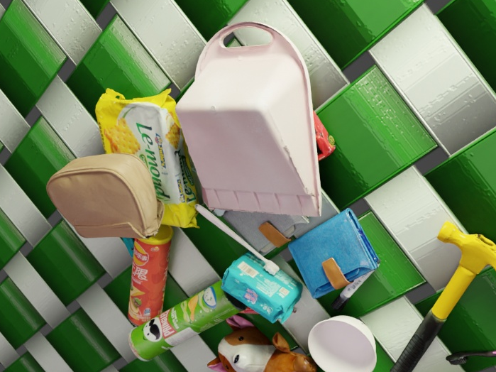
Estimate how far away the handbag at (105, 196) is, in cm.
110.0
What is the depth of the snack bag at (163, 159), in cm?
112.0
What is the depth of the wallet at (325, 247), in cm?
103.8
